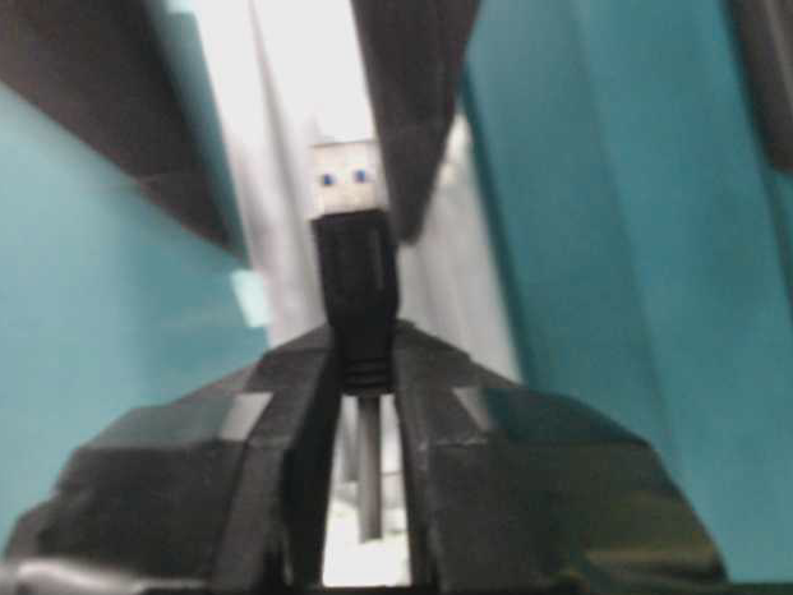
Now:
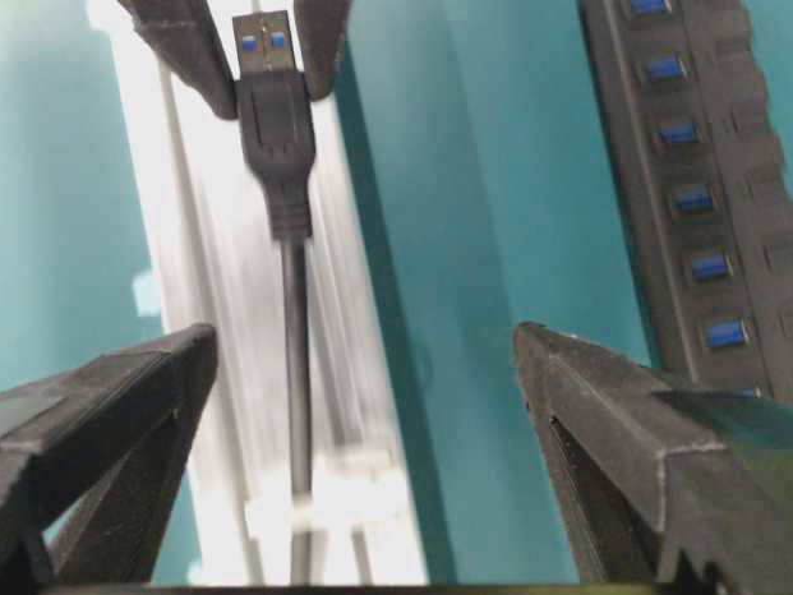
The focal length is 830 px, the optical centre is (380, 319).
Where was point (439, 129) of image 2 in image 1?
out of view
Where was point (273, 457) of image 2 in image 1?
[311, 118]
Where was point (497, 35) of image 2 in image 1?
out of view
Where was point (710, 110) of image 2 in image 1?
out of view
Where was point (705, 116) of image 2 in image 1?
out of view
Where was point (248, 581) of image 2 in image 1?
[290, 249]
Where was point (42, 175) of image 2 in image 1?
out of view
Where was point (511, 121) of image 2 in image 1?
out of view
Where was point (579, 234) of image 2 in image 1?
out of view
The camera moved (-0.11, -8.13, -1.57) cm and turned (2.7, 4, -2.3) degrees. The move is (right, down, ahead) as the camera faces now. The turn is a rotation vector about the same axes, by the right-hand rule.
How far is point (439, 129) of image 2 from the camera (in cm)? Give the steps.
Match in image 1: out of view, so can't triangulate
Estimated depth ≈ 26.7 cm
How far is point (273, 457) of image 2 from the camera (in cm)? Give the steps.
Match in image 1: (311, 118)
Lens distortion: small
With the camera's turn undone = (311, 118) rotated by (-2.7, -4, 2.3) degrees = (261, 154)
Disparity in y = 154 − 457 = -303 px
Pixels from centre = 154 − 319 = -165 px
Depth = (focal length × move down − pixels from centre × move ahead) / disparity = (830 × (-8.13) − (-165) × (-1.57)) / (-303) = (-6747.9 − 259.05) / (-303) = -7006.95 / (-303) = 23.1 cm
